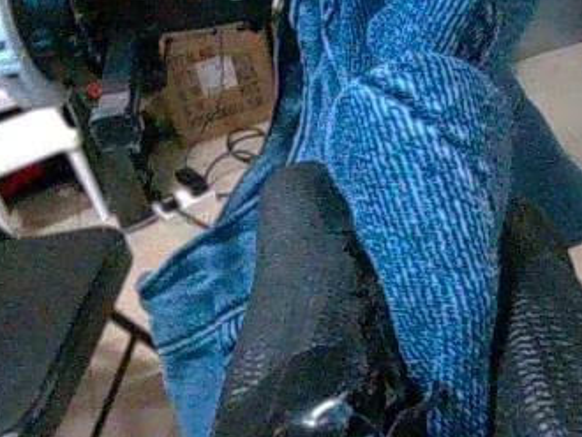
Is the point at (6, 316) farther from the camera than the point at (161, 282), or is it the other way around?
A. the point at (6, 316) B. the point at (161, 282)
A
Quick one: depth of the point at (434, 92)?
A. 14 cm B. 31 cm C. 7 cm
C
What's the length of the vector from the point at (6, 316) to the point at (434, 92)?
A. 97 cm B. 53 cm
A
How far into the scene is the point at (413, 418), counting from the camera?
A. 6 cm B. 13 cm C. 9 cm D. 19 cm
A
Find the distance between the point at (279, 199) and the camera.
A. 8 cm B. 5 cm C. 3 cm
A
